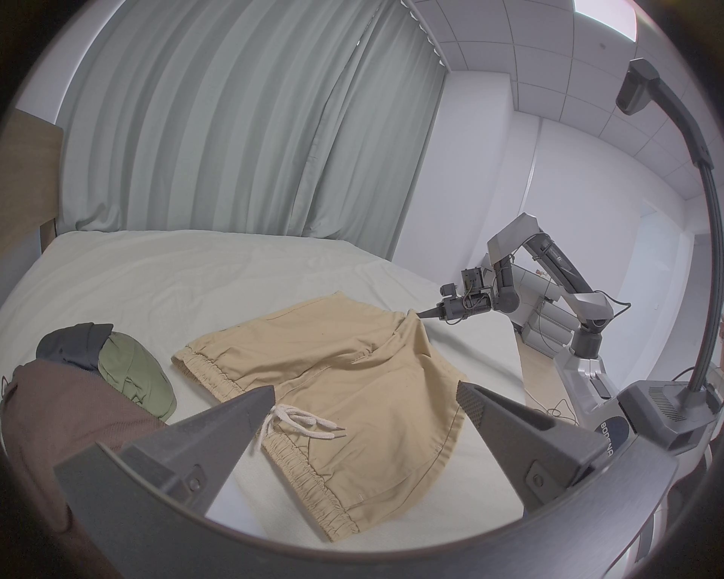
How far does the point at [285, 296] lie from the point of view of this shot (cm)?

49.9 centimetres

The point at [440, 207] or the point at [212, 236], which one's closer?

the point at [212, 236]

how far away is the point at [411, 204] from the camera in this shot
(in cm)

212.0 centimetres

